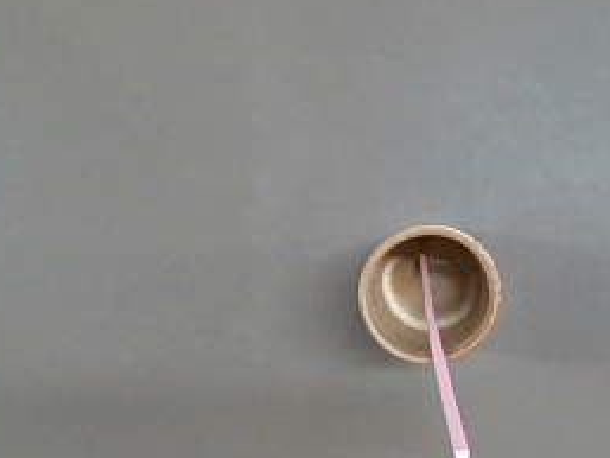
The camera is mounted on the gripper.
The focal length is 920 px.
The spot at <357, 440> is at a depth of 25.7 in.
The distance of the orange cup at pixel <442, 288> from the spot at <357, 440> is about 5.1 in.
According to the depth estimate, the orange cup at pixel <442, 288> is 24.6 in from the camera.
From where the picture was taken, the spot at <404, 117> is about 25.6 in away.
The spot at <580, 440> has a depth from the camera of 24.8 in.
